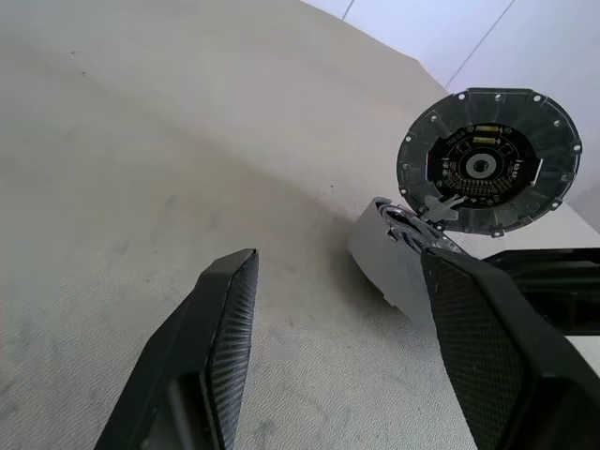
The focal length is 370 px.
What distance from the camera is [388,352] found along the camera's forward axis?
178 millimetres

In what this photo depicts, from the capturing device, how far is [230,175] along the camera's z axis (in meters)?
0.208

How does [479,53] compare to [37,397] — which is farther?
[479,53]

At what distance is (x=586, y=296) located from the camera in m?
0.137

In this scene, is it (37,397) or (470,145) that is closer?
(37,397)

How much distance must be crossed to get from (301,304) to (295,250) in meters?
0.032

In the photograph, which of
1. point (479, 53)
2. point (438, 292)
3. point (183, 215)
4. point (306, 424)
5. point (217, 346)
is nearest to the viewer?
point (217, 346)

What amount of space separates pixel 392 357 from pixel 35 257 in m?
0.154

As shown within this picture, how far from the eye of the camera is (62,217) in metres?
0.138

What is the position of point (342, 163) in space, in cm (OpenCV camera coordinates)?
(3.5, -5.0, 29.2)

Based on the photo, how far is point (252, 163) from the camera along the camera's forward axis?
0.228m

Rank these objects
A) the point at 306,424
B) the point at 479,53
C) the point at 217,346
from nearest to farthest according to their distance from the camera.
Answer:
the point at 217,346
the point at 306,424
the point at 479,53

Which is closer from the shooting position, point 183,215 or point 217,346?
point 217,346

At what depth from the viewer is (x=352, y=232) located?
0.204m

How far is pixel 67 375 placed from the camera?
0.347ft

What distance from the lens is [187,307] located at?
0.239 ft

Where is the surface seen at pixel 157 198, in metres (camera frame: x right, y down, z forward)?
(-0.064, -0.013, 0.169)

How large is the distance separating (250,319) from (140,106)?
0.535 feet

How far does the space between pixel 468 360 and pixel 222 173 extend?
160mm

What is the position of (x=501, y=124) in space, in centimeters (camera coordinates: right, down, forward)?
(9.1, -4.6, 16.4)

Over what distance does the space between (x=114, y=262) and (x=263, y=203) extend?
89mm

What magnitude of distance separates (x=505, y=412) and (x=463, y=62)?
1.116 metres

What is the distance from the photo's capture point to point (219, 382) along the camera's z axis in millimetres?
67
